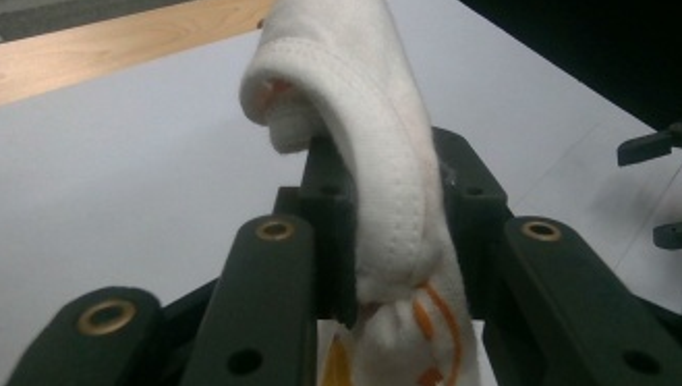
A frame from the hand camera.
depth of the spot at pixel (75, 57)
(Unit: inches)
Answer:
15.9
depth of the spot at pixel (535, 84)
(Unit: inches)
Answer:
20.3
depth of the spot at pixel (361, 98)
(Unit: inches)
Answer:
3.7
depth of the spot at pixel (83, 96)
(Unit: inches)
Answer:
13.7
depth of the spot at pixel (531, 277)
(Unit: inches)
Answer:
2.7
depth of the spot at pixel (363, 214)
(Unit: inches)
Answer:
3.5
